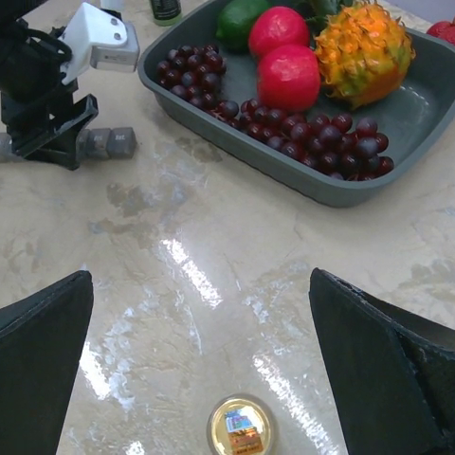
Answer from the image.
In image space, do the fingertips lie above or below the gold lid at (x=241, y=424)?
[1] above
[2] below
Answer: [1] above
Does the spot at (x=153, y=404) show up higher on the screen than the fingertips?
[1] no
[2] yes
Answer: [1] no
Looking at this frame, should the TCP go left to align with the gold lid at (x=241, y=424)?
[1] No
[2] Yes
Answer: [1] No
